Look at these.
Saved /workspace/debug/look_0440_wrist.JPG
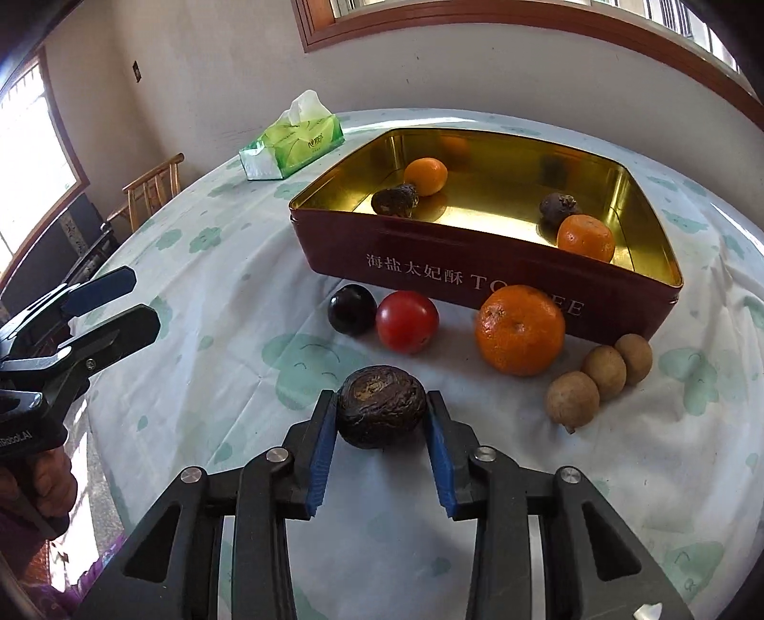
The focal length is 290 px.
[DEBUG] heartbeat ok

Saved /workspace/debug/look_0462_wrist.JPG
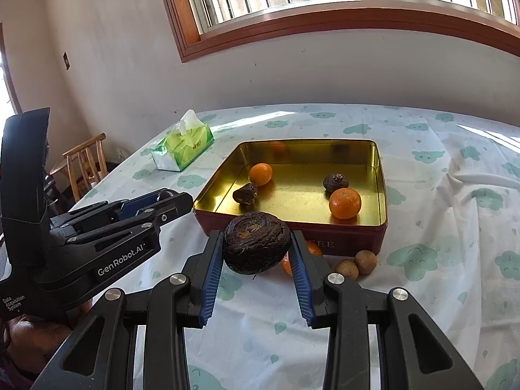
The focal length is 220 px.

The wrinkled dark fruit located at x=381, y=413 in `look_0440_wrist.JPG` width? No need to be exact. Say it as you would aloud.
thirty-five millimetres
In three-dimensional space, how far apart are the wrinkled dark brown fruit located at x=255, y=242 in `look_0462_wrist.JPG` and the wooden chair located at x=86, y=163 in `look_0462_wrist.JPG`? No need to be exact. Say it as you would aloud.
one thousand four hundred sixty-one millimetres
